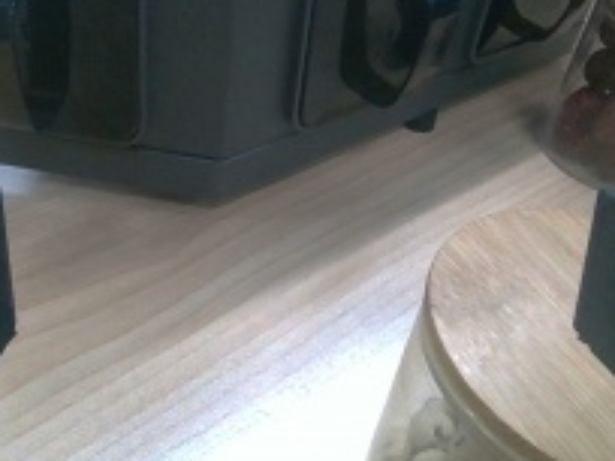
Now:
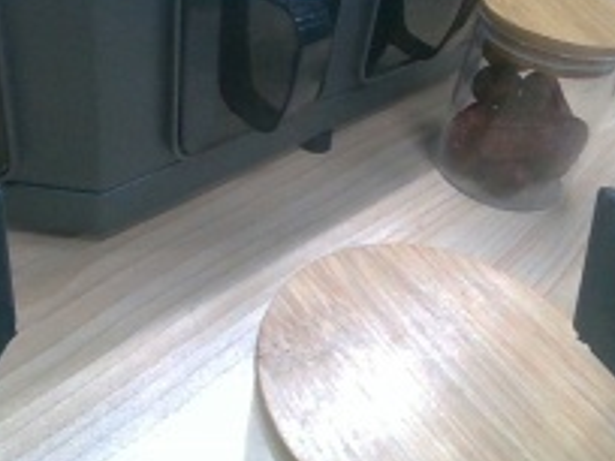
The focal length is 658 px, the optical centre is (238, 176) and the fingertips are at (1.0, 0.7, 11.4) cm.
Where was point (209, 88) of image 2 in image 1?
[332, 62]
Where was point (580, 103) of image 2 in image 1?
out of view
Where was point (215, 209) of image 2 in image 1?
[326, 182]
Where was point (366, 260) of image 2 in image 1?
[523, 223]
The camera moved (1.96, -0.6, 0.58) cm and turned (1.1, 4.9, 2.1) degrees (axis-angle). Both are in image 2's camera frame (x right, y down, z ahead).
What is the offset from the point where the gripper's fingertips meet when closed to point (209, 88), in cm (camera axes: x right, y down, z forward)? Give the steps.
Same point in image 1: (332, 62)
Lens distortion: small
With the camera's turn undone = (332, 62) rotated by (-1.1, -4.9, -2.1) degrees = (271, 74)
Disparity in x = 271 - 209 = 62 px
Pixels from centre = 271 - 238 = 33 px
Depth = (focal length * move right - pixels from centre * move ahead) / disparity = (658 * 1.96 - 33 * 0.58) / 62 = (1289.68 - 19.14) / 62 = 1270.54 / 62 = 20.5 cm
Right of the camera = (x - centre x) * depth / focal length = (209 - 238) * 20.5 / 658 = -0.9 cm
Down from the camera = (y - centre y) * depth / focal length = (88 - 176) * 20.5 / 658 = -2.7 cm
From the fingertips = (right, down, depth) - fingertips = (-0.9, -2.7, 20.5) - (1.0, 0.7, 11.4) = (-1.9, -3.4, 9.1) cm
Between the fingers? no
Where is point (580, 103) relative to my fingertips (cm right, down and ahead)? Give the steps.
Same point in image 1: out of view, so can't triangulate
Depth by eye ~ 23.4 cm
Right of the camera = (x - centre x) * depth / focal length = (580 - 238) * 23.4 / 658 = 12.2 cm
Down from the camera = (y - centre y) * depth / focal length = (103 - 176) * 23.4 / 658 = -2.6 cm
From the fingertips = (right, down, depth) - fingertips = (12.2, -2.6, 23.4) - (1.0, 0.7, 11.4) = (11.2, -3.3, 12.0) cm
Between the fingers? no
